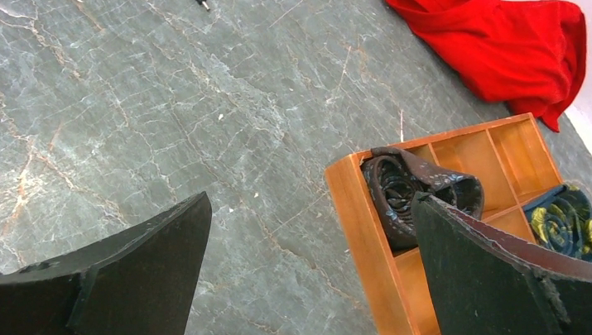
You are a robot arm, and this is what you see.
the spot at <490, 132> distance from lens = 390 millimetres
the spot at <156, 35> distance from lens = 304 millimetres
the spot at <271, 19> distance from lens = 354 millimetres
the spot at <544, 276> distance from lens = 64 millimetres
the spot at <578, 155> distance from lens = 490 millimetres
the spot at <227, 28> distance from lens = 332 millimetres
